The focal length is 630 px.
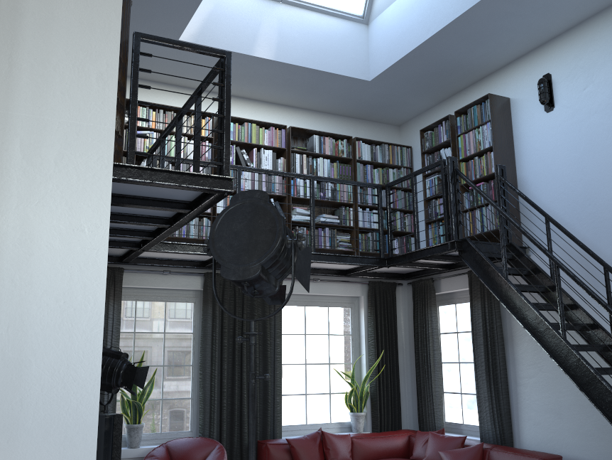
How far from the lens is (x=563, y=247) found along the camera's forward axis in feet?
19.5

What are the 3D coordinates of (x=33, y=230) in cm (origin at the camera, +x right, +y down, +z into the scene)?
(-82, 0, 189)

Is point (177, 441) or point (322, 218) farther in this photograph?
point (322, 218)

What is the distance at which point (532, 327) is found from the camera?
512 cm

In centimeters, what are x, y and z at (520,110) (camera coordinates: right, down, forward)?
(223, -125, 658)

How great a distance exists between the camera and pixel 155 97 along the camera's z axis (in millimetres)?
7040

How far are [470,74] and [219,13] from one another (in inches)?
111

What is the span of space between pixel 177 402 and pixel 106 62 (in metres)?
5.21

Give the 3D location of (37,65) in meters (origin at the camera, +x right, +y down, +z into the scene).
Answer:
(-0.85, -0.52, 1.98)

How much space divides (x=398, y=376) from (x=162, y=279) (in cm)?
308

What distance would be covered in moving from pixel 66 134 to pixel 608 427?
16.9 feet

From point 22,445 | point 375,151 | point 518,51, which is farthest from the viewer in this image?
point 375,151

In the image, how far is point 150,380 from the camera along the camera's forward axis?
620 cm

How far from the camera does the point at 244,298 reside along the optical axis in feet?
22.8

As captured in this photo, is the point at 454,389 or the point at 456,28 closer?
the point at 456,28

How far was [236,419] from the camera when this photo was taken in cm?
664

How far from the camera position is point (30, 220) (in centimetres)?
189

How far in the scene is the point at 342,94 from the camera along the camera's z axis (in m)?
7.48

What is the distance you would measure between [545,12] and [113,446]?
206 inches

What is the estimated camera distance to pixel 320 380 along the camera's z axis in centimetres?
748

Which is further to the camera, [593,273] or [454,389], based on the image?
[454,389]

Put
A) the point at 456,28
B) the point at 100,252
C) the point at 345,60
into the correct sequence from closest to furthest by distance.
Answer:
the point at 100,252 → the point at 456,28 → the point at 345,60

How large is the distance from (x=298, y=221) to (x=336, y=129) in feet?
5.03
